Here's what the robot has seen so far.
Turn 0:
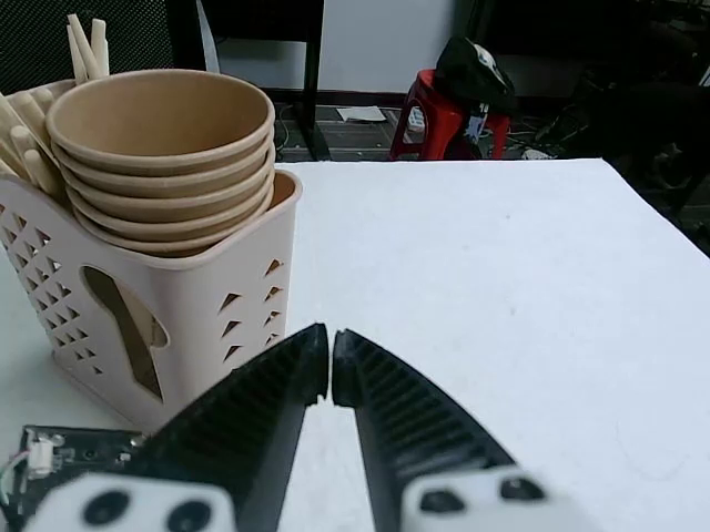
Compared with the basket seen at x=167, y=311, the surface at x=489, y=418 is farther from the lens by 12.7 cm.
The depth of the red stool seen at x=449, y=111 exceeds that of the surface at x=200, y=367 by 87.1 cm.
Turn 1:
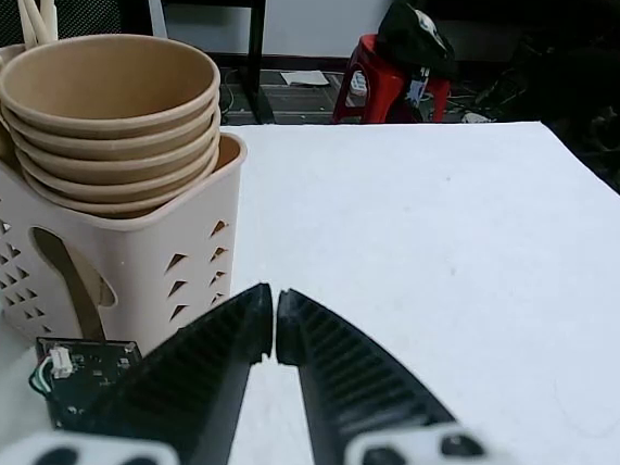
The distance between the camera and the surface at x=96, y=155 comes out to 14.9 cm.
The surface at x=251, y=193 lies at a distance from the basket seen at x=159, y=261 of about 24.1 cm.
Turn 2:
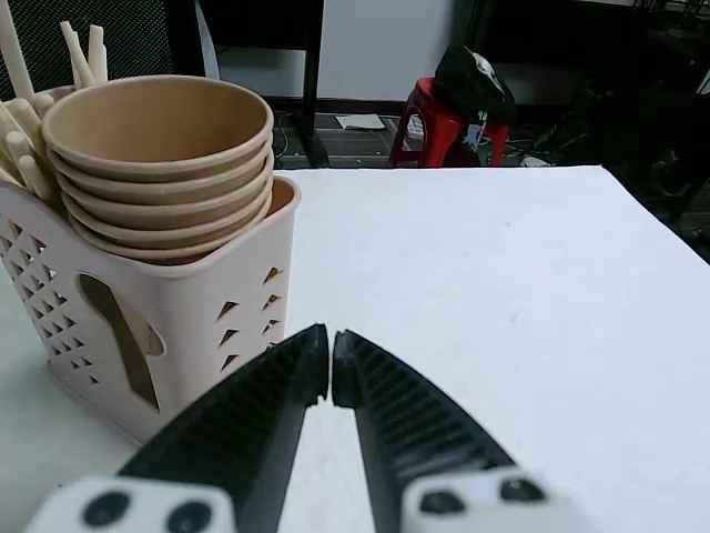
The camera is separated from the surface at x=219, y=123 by 19.8 cm.
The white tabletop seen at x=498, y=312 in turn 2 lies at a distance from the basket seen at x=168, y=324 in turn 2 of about 25.8 cm.
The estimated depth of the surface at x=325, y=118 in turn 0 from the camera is 165.9 cm.
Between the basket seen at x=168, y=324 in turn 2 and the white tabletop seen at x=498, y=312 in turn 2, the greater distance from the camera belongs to the white tabletop.
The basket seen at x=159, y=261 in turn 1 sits 17.6 cm from the camera.
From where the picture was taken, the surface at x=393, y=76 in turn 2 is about 162.0 cm away.
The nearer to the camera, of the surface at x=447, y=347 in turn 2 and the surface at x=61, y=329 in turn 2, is the surface at x=61, y=329 in turn 2.
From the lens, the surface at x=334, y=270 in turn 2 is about 38.9 cm away.
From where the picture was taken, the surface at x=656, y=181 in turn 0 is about 117.4 cm away.
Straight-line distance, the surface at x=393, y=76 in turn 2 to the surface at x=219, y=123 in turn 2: 152.8 cm.
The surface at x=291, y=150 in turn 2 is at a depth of 150.3 cm.
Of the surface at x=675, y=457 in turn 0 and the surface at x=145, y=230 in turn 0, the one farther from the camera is the surface at x=675, y=457 in turn 0.
